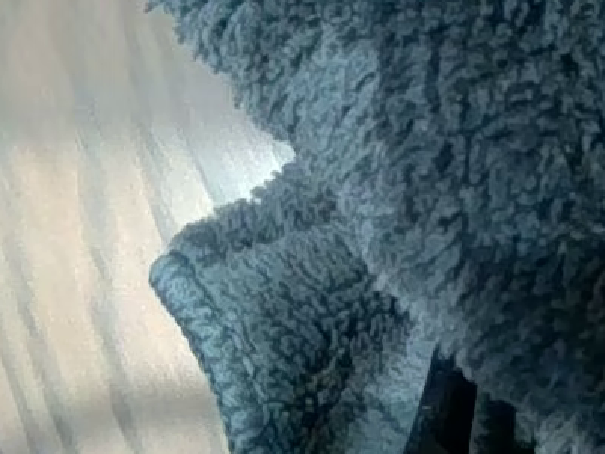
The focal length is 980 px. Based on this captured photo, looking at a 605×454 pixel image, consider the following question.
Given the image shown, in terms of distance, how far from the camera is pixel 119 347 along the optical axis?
0.171 m

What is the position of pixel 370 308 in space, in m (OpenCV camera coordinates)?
(0.009, 0.010, 0.123)

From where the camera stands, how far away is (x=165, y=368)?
0.554 ft

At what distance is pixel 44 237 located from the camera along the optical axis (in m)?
0.176

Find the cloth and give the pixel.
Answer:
(542, 39)

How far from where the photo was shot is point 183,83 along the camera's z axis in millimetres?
170

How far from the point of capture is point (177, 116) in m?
0.170

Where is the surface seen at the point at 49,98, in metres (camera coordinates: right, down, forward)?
(-0.041, -0.021, 0.177)

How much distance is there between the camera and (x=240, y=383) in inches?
4.87

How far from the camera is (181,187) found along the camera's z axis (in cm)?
17.0

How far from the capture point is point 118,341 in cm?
17.1
